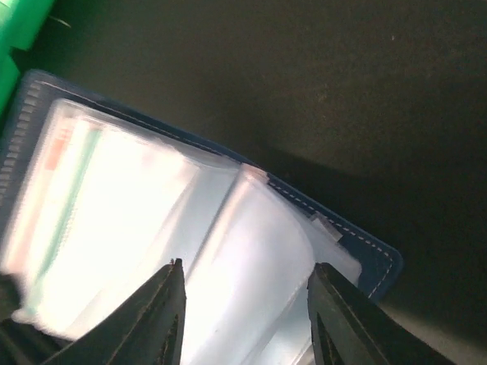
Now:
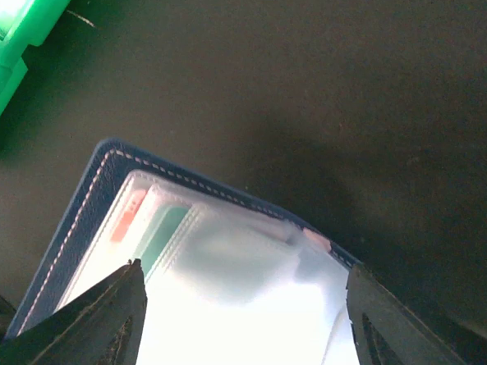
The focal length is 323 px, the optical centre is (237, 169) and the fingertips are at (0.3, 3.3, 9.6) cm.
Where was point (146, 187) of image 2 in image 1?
[76, 115]
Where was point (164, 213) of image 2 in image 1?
[95, 138]
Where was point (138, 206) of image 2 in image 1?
[70, 134]
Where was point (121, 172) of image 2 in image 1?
[51, 102]
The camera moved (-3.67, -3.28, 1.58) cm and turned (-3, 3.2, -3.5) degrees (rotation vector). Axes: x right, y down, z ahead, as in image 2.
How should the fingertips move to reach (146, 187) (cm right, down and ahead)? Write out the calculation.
Match in image 1: (76, 115)
Lens distortion: small
Corrected for the turn = (76, 115) rotated by (3, -3.2, 3.5) degrees = (55, 85)
Parallax in y = 85 - 187 = -102 px
Pixels from centre = 85 - 169 = -84 px
Depth = (focal length * move down - pixels from centre * move ahead) / parallax = (323 * (-3.28) - (-84) * 1.58) / (-102) = (-1059.44 - (-132.72)) / (-102) = -926.72 / (-102) = 9.1 cm
Right of the camera = (x - centre x) * depth / focal length = (146 - 237) * 9.1 / 323 = -2.6 cm
Down from the camera = (y - centre y) * depth / focal length = (187 - 169) * 9.1 / 323 = 0.5 cm
Offset = (right, down, depth) - fingertips = (-2.6, 0.5, 9.1) - (0.3, 3.3, 9.6) = (-2.9, -2.8, -0.5) cm
Is that point where the fingertips would close? no
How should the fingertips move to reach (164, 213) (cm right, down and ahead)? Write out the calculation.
Match in image 1: (95, 138)
Lens distortion: small
Corrected for the turn = (95, 138) rotated by (3, -3.2, 3.5) degrees = (75, 110)
Parallax in y = 110 - 213 = -103 px
Pixels from centre = 110 - 169 = -59 px
Depth = (focal length * move down - pixels from centre * move ahead) / parallax = (323 * (-3.28) - (-59) * 1.58) / (-103) = (-1059.44 - (-93.22)) / (-103) = -966.22 / (-103) = 9.4 cm
Right of the camera = (x - centre x) * depth / focal length = (164 - 237) * 9.4 / 323 = -2.1 cm
Down from the camera = (y - centre y) * depth / focal length = (213 - 169) * 9.4 / 323 = 1.3 cm
Offset = (right, down, depth) - fingertips = (-2.1, 1.3, 9.4) - (0.3, 3.3, 9.6) = (-2.4, -2.0, -0.2) cm
Is that point where the fingertips would close? no
